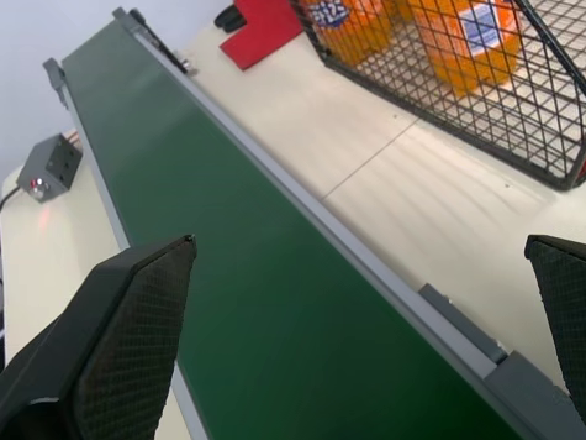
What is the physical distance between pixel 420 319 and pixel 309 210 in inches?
2.95

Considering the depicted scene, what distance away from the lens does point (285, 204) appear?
22.0cm

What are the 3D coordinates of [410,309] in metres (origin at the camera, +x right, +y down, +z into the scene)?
(0.039, 0.029, 0.159)

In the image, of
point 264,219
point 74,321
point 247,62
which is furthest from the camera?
point 247,62

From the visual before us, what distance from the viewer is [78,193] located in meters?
0.536

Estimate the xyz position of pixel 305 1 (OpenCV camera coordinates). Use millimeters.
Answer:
(10, -170, 373)

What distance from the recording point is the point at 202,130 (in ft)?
1.003

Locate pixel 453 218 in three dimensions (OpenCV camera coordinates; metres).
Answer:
(0.092, -0.001, 0.275)

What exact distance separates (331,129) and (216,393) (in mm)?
250

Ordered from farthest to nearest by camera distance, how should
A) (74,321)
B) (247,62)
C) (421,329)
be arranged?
(247,62), (421,329), (74,321)

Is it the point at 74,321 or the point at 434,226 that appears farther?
the point at 434,226

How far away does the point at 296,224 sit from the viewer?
0.682 ft

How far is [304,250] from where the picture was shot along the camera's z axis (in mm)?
196

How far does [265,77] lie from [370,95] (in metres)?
0.135

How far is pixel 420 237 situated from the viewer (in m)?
0.278

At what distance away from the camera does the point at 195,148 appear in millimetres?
294

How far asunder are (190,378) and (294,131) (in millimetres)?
256

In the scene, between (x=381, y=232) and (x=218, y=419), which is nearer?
(x=218, y=419)

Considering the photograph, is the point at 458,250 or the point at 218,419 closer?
the point at 218,419

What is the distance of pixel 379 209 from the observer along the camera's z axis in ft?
1.005

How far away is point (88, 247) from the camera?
458 millimetres

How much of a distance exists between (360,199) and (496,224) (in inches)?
3.58
